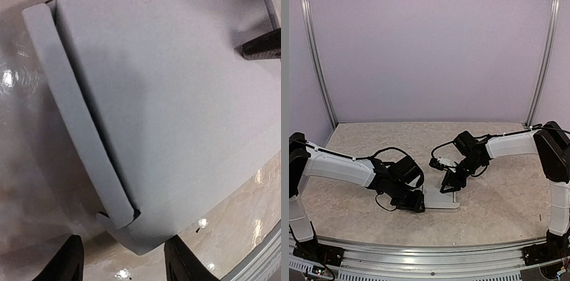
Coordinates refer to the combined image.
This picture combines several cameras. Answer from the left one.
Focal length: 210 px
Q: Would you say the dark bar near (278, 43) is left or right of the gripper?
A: Right
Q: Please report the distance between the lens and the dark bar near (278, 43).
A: 56 mm
